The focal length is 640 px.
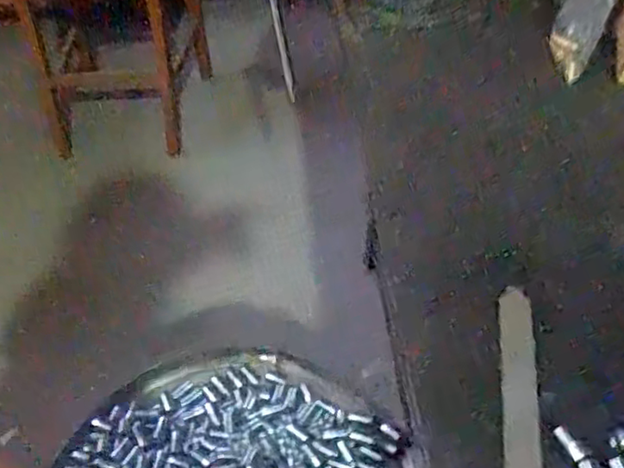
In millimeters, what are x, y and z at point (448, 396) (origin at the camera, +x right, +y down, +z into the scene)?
(140, 172, 677)

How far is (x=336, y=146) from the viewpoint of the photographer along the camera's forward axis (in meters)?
1.323

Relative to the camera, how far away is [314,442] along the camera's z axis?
0.664 m

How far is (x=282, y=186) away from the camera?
1395 millimetres

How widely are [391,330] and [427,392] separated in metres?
0.093

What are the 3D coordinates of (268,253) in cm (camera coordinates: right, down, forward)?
(-9.9, 4.8, 139.9)

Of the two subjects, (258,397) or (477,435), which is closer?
(477,435)

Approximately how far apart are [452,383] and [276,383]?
195mm

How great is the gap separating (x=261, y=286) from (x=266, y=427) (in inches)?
28.69

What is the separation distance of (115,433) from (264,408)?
0.168m

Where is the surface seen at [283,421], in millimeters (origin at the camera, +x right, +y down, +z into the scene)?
(-33, 206, 687)

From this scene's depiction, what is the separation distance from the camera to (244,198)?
4.615ft

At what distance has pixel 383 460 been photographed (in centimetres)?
65.5

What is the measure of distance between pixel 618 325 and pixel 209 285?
0.980m

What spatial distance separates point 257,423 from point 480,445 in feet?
0.755

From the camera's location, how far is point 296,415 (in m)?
0.692

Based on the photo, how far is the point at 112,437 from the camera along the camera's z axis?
0.662m

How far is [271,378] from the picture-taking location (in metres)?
0.737

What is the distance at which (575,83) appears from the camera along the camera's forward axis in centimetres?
83.5
